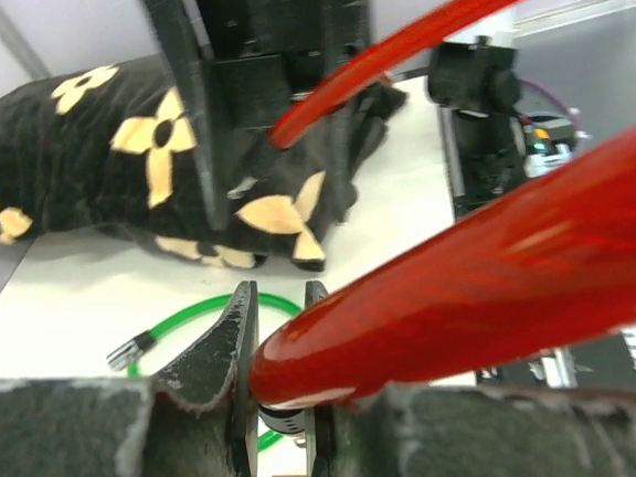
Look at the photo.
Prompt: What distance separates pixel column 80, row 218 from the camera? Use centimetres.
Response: 59.5 cm.

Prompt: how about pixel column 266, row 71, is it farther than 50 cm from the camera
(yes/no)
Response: No.

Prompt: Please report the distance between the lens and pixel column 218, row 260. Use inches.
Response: 23.5 in.

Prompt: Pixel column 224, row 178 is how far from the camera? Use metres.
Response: 0.257 m.

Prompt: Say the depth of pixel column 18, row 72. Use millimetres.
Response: 862 mm.

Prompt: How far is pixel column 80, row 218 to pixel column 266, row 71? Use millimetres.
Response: 442 mm.

